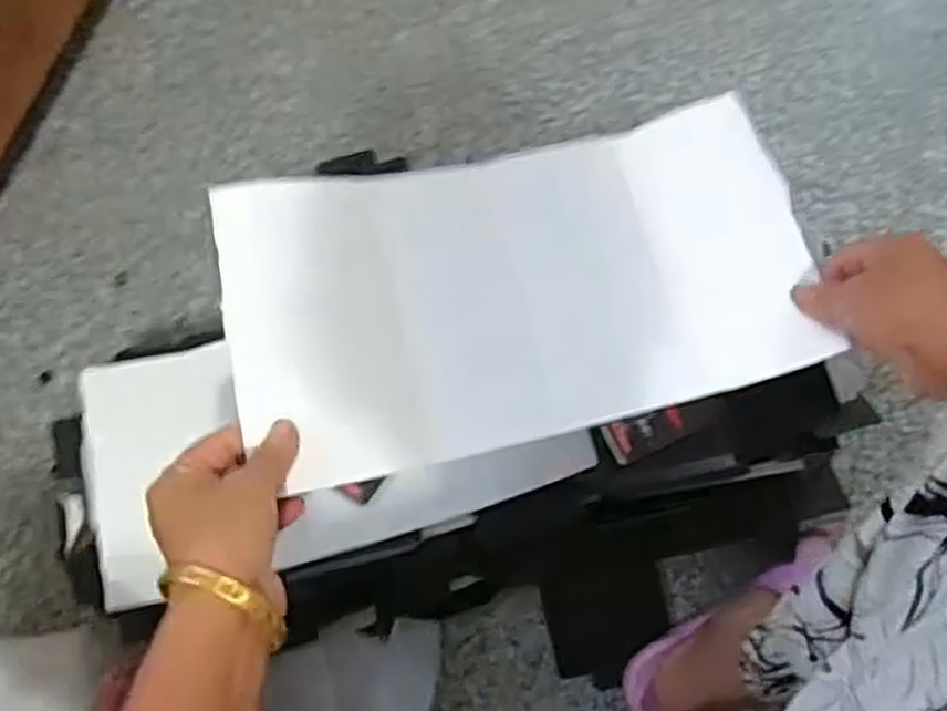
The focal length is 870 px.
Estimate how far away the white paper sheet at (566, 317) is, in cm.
50.9
